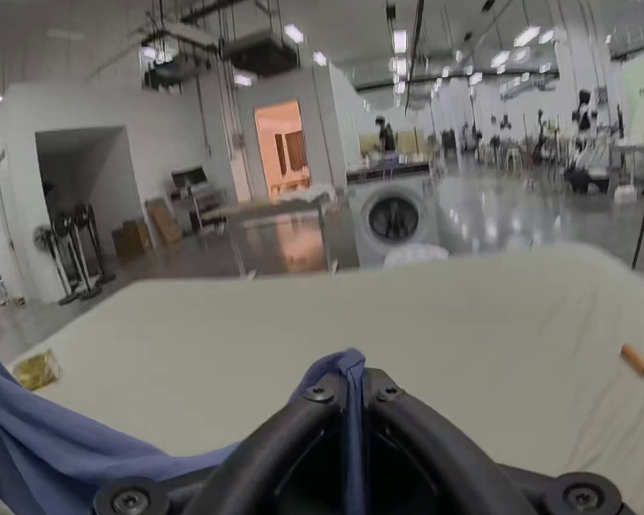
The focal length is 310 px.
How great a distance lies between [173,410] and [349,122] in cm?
785.7

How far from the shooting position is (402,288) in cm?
89.4

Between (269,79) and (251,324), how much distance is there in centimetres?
722.4

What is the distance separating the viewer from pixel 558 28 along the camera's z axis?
4.226 metres

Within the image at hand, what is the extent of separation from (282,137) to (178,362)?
722.6 centimetres

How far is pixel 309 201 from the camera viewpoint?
207.4 centimetres

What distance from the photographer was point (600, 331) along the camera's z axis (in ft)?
1.513

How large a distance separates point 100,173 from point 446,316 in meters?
6.832

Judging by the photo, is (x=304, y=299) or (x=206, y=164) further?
(x=206, y=164)

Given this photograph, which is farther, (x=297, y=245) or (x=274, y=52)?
(x=274, y=52)

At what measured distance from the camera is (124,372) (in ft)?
2.325

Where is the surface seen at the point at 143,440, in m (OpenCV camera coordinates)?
(-0.348, 0.348, 0.476)

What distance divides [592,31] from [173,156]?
31.395 feet

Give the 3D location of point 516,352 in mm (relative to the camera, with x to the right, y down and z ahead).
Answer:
(369, 192, 511)

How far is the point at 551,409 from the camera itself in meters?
0.361

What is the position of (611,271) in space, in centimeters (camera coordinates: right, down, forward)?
(82.7, 5.7, 63.9)

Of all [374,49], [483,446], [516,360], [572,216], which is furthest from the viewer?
[374,49]

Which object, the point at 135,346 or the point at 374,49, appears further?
the point at 374,49

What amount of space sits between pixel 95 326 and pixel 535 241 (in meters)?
3.126

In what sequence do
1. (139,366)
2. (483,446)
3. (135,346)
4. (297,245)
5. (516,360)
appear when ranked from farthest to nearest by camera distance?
(297,245)
(135,346)
(139,366)
(516,360)
(483,446)

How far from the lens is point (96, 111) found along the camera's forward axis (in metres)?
4.153

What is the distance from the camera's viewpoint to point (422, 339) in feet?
2.109

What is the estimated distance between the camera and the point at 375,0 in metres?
6.563
